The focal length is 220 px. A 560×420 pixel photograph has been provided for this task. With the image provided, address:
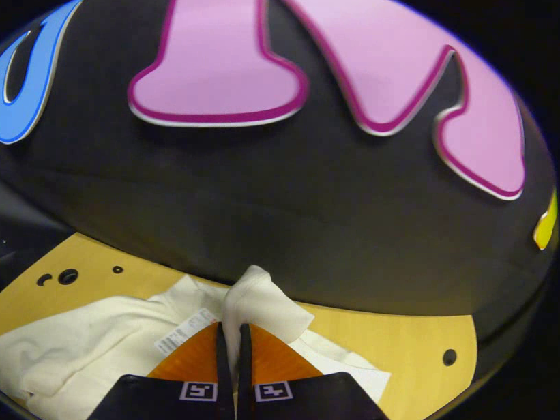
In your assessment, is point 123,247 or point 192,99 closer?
point 192,99

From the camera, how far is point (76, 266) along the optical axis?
32.0 cm

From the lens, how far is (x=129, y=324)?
0.228 meters

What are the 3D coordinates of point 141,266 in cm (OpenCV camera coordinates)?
(-28.2, 13.3, 37.2)

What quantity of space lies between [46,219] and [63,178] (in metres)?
0.366

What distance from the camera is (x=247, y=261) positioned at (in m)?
0.272

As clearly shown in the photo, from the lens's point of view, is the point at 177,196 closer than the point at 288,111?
No

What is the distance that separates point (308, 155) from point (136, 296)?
1.273 ft

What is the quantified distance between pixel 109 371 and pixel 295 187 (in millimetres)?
365

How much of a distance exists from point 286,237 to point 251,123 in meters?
0.133

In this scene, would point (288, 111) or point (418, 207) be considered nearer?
point (288, 111)

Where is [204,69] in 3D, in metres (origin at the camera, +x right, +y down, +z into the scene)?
(-0.039, -0.099, 0.102)

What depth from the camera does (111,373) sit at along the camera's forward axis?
0.150 m

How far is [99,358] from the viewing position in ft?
0.527

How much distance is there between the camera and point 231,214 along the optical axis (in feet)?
0.670

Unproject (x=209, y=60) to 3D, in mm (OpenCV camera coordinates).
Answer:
(-35, -104, 98)

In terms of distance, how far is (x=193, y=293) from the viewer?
0.330 metres

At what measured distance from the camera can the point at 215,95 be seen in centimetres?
11.5

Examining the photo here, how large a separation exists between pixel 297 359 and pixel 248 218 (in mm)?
147

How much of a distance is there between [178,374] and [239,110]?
163mm

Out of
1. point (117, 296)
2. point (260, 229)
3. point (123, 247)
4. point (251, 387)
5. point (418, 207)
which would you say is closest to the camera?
point (251, 387)

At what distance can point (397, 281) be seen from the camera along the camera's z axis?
25.5cm

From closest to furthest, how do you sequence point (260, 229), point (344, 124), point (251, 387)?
1. point (251, 387)
2. point (344, 124)
3. point (260, 229)
